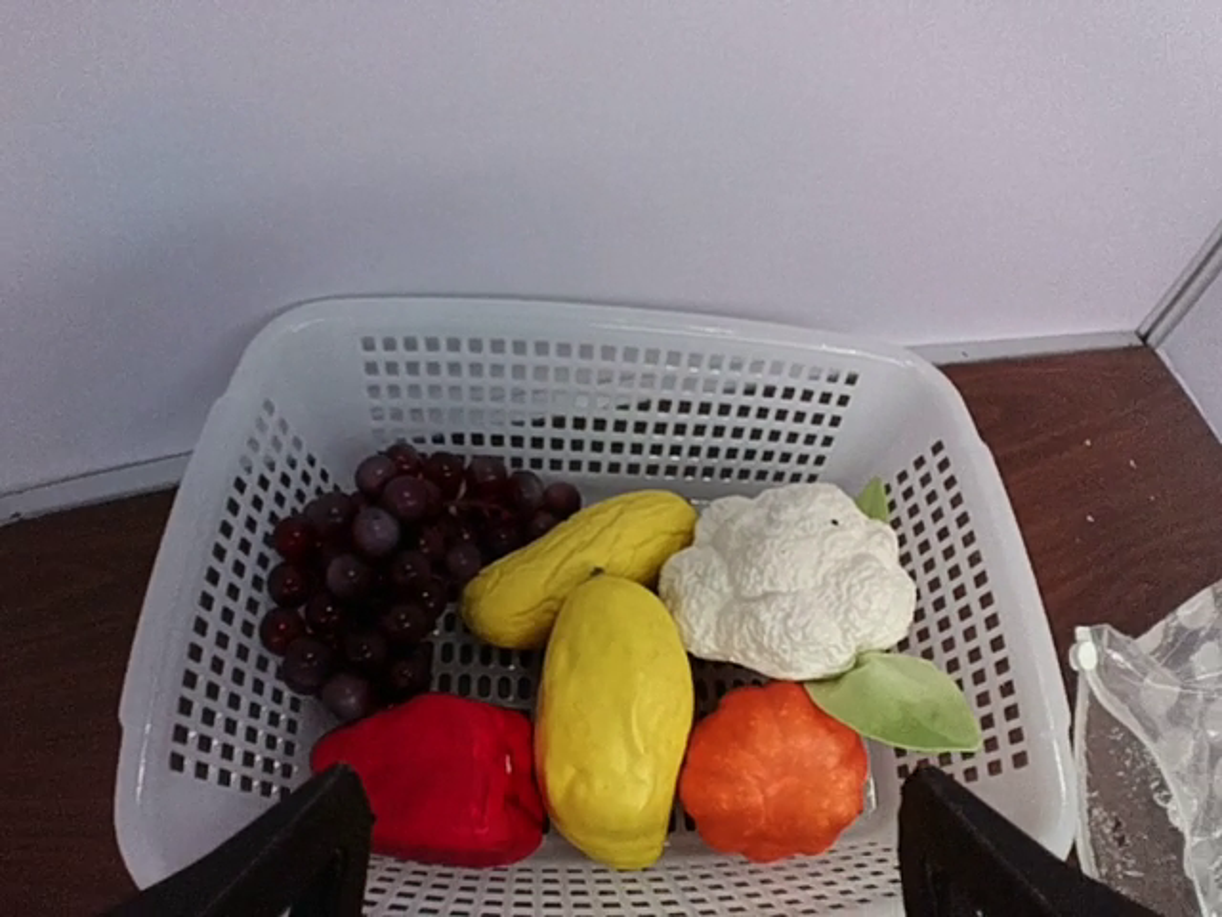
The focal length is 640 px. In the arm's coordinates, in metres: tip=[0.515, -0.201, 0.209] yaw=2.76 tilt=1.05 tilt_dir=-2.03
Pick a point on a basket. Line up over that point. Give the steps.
Basket: at (608, 400)
Where the gripper would land: (574, 850)
Offset right in the image ≈ 0.004 m
Offset up in the image ≈ 0.205 m
Image right, in the arm's axes = (cos(yaw), sin(yaw)) = (cos(2.76), sin(2.76)) = (-0.928, 0.372)
Image up, in the arm's axes = (-sin(yaw), cos(yaw)) = (-0.372, -0.928)
Move = offset right × image right + offset up × image up = 0.004 × (-0.928, 0.372) + 0.205 × (-0.372, -0.928) = (-0.080, -0.189) m
New position = tip + move = (0.515, -0.201) + (-0.080, -0.189) = (0.435, -0.390) m
Length of the move = √((-0.080)² + (-0.189)²) = 0.205 m
Lined up before moving (within 0.02 m)? 0.205 ≥ 0.02, so no
